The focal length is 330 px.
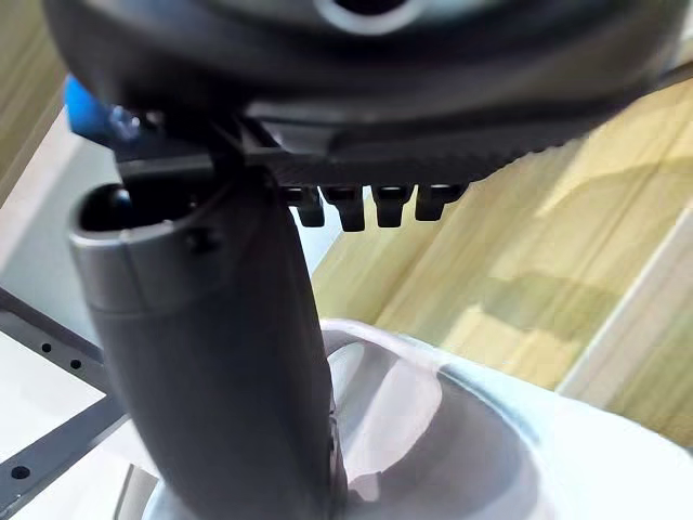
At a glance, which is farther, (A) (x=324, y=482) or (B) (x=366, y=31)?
(A) (x=324, y=482)

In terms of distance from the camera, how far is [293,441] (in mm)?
70

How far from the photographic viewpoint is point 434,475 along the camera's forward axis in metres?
0.141

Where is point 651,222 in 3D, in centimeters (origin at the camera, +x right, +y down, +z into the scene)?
(8.9, -1.2, 9.6)

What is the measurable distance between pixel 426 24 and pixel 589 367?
0.320 ft

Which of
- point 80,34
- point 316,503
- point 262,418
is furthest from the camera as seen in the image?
point 316,503

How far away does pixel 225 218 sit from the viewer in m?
0.053

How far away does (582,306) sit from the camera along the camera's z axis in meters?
0.102

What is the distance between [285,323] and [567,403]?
0.210ft

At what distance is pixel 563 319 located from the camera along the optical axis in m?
0.107

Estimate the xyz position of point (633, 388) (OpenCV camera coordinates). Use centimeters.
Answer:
(7.4, 3.3, 8.5)

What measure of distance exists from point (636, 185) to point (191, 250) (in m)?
0.133

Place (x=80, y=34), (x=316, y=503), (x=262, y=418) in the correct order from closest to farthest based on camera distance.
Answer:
(x=80, y=34) → (x=262, y=418) → (x=316, y=503)

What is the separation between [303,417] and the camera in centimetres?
7.1

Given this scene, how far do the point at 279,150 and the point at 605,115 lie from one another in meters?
0.057

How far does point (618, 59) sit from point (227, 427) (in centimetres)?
8.8

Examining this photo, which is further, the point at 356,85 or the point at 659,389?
the point at 659,389

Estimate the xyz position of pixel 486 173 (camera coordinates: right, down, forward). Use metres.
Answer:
(0.031, -0.021, 0.075)

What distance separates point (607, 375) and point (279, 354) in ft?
0.292

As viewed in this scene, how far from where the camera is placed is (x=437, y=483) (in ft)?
0.454

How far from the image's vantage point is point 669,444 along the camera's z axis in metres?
0.060

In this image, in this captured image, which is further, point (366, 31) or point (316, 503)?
point (316, 503)

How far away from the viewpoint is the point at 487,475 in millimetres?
125
